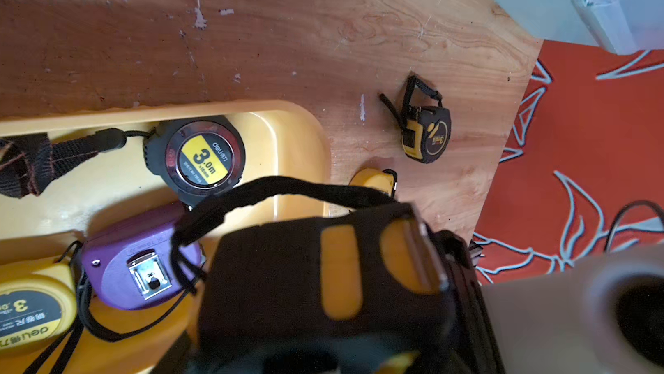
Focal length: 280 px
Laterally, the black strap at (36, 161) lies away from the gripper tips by 14 cm left.
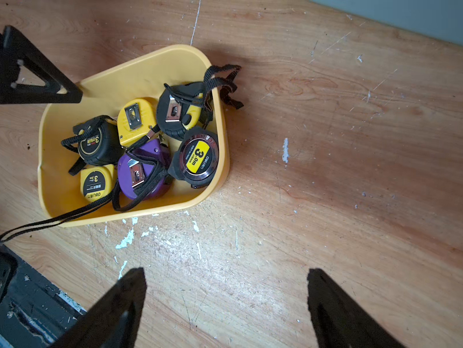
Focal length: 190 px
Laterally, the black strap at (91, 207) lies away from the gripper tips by 17 cm left.
